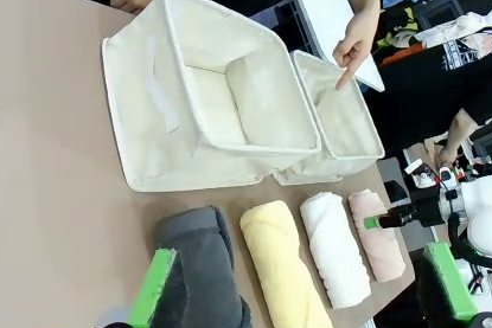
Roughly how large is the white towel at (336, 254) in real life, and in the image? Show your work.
Actual span ≈ 21.0 cm
Edges: (316, 195), (353, 304)
Span in the image = √((353 - 316)² + (304 - 195)²) = 115 px
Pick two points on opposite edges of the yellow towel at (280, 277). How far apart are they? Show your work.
Actual span ≈ 7.2 cm
Edges: (260, 285), (307, 268)
Span in the image = √((307 - 260)² + (285 - 268)²) = 50 px
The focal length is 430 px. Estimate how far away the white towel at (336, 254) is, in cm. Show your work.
Distance from the camera = focal length · actual span / span in the image = 430 · 21.0 / 115 = 78.5 cm
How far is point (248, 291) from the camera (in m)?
0.58
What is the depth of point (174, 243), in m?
0.45
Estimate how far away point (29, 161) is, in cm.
38.0
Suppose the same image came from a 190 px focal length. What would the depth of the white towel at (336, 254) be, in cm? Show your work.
Distance from the camera = focal length · actual span / span in the image = 190 · 21.0 / 115 = 34.7 cm
